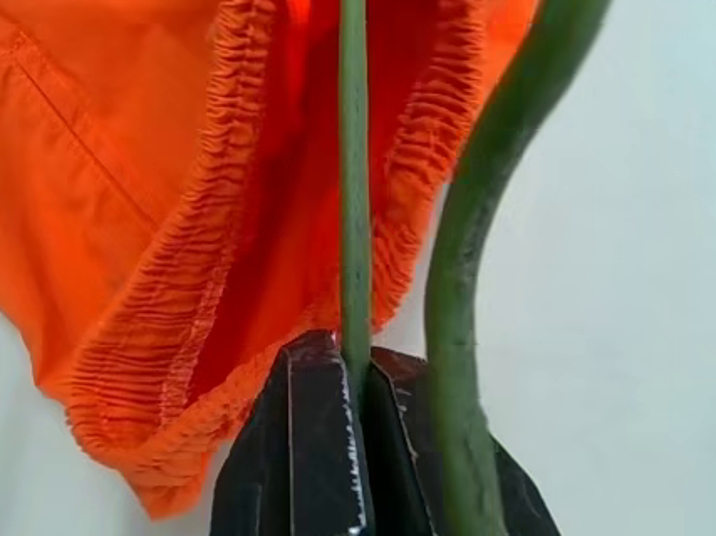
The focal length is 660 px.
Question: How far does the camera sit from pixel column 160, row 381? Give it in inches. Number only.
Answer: 5.3

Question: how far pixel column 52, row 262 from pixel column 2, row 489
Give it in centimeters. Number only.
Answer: 7.7

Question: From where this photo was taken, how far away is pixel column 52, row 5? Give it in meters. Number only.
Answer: 0.220

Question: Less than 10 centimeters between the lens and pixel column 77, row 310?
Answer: no

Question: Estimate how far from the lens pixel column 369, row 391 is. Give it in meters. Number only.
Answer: 0.076

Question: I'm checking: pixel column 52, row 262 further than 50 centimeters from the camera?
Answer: no

